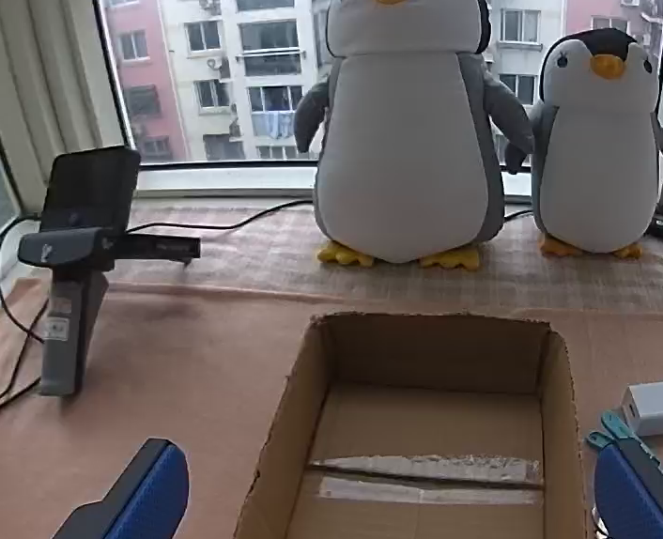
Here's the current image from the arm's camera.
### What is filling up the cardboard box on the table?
Nothing, the box is empty.

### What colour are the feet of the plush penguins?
Yellow-orange

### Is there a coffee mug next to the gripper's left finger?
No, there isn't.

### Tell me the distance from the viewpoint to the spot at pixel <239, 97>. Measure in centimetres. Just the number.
61.6

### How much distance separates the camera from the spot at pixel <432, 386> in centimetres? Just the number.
37.8

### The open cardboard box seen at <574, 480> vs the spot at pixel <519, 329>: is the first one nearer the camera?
Yes

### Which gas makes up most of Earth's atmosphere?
Nitrogen

